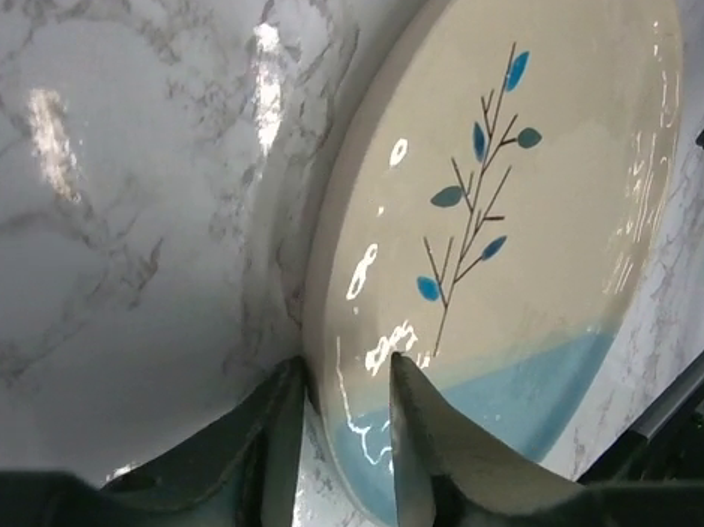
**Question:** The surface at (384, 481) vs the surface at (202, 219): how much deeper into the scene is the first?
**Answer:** roughly 2.5 in

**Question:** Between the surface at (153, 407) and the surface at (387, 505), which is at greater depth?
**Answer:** the surface at (387, 505)

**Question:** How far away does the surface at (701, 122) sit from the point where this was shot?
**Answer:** roughly 12.6 in

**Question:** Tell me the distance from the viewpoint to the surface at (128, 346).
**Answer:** roughly 4.6 in

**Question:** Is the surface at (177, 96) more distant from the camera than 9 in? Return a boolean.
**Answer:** false

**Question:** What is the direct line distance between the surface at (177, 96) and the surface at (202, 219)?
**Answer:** roughly 1.0 in

